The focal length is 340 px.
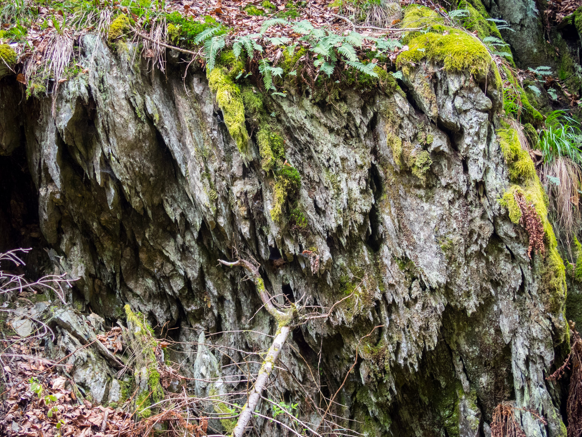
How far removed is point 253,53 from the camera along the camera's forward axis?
4.42 m

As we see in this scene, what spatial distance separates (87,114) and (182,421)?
398 cm

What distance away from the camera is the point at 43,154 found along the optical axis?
4.74 metres

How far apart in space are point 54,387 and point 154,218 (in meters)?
2.37

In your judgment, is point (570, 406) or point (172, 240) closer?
point (570, 406)

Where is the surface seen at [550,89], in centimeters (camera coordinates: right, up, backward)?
(488, 242, -616)

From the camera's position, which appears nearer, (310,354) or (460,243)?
(460,243)

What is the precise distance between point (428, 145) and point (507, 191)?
1050 millimetres

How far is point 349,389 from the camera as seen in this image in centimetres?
473

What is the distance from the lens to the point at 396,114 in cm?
426

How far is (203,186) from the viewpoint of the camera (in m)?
4.57

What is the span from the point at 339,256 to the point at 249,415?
7.05 ft

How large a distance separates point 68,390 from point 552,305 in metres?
5.61

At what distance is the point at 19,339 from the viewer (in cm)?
409

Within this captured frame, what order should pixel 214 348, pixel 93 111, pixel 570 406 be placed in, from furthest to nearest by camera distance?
pixel 214 348
pixel 93 111
pixel 570 406

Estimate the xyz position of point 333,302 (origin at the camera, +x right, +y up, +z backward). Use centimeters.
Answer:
(59, -114, -453)

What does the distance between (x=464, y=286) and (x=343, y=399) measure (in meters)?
2.33

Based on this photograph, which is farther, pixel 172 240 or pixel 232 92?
pixel 172 240

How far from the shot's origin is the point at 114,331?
5.19 metres

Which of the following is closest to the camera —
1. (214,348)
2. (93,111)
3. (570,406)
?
(570,406)

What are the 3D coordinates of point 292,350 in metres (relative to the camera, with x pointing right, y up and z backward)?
(0.03, -1.91, -4.88)

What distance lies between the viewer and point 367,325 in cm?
446

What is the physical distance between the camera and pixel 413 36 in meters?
4.38
